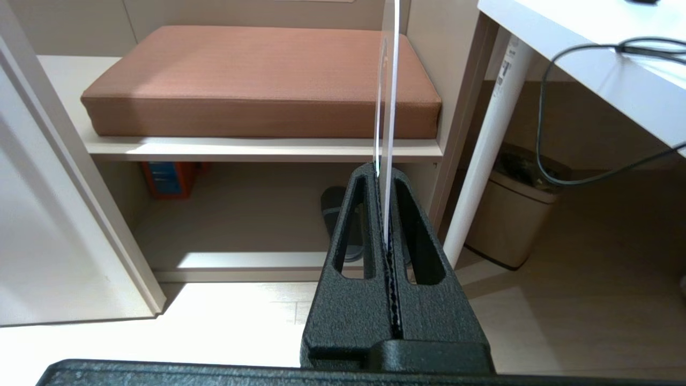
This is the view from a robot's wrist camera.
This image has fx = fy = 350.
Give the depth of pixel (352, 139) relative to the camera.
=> 72.4 cm
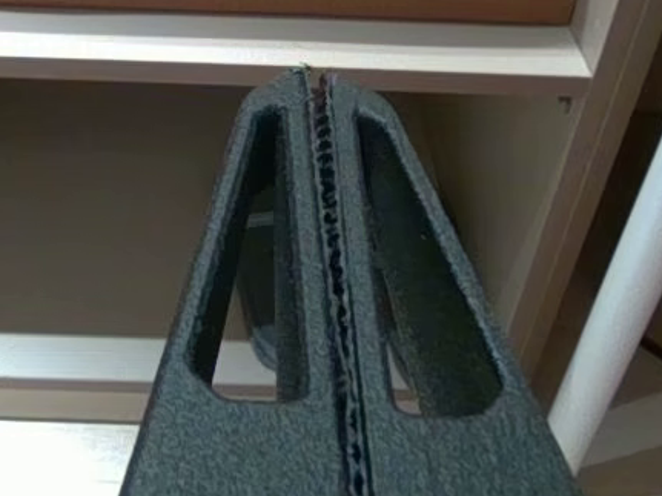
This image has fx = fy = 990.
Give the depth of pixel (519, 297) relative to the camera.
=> 85.0 cm
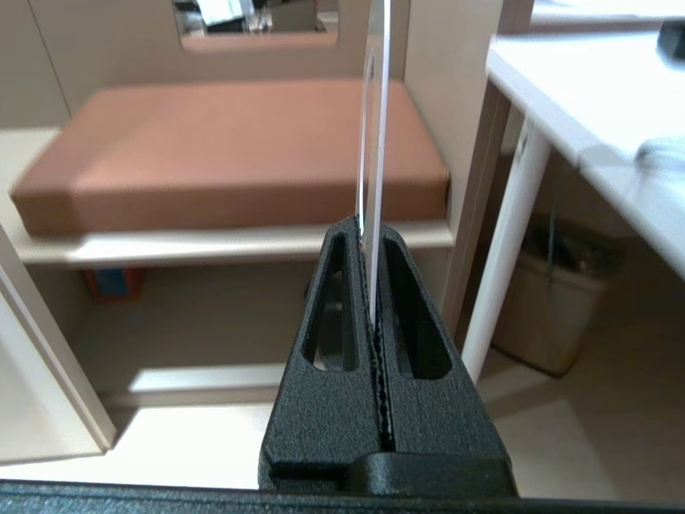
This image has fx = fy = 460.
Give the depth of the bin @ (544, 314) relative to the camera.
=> 98.3 cm
